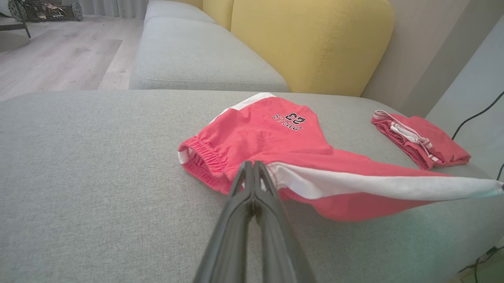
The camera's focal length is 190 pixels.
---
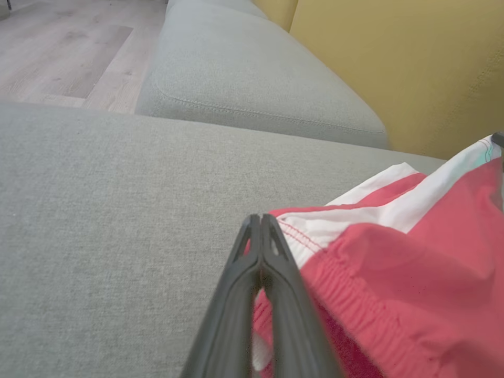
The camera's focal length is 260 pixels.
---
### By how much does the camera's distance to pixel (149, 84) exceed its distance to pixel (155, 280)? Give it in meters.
0.345

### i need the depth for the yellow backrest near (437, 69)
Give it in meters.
0.546

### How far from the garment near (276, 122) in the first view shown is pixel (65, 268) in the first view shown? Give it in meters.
0.331

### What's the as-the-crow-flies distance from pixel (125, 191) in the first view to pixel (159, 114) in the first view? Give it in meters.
0.172

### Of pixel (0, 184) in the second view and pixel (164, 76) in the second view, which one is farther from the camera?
pixel (164, 76) in the second view

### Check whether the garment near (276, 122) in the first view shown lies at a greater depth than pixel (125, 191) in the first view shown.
Yes

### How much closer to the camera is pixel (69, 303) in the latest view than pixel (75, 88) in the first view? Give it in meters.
0.936

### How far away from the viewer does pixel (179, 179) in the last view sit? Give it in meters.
0.229

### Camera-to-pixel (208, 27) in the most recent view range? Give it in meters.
0.792

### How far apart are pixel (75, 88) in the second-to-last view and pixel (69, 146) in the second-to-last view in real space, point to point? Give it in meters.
1.173

